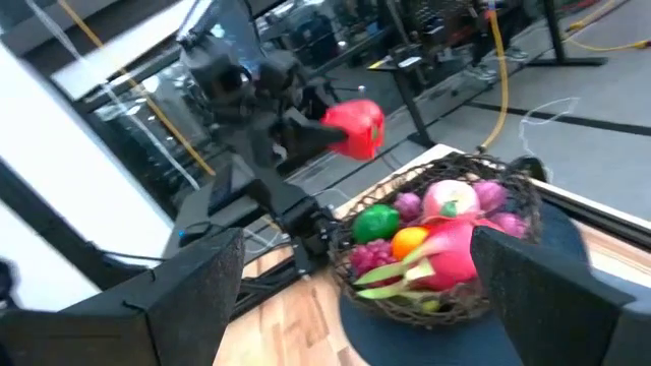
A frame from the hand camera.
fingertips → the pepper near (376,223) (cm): 43.3
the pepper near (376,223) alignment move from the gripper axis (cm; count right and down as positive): 6.1, 19.4
